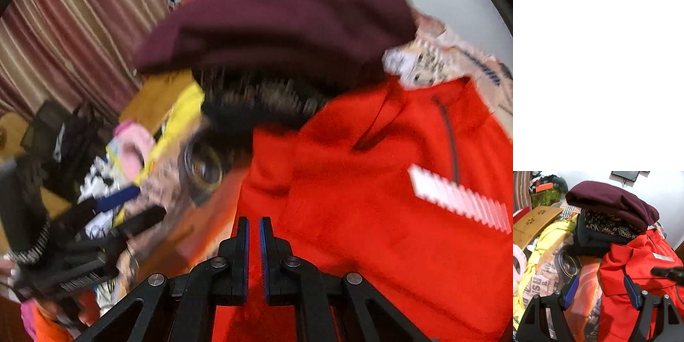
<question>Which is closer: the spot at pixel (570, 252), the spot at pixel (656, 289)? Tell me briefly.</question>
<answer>It looks like the spot at pixel (656, 289) is nearer.</answer>
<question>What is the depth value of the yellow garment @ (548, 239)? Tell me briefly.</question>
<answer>Looks like 261 mm.</answer>
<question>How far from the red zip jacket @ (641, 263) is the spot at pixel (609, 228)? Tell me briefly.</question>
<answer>They're about 152 mm apart.</answer>
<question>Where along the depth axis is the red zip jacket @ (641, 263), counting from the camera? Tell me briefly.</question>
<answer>It's 240 mm away.</answer>
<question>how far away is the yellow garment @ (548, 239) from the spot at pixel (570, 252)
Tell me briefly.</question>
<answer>Roughly 102 mm.</answer>
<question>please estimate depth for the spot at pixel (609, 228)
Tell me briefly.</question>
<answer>I'd estimate 211 mm.</answer>
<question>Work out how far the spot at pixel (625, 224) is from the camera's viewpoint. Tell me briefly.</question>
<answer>That's 224 mm.</answer>
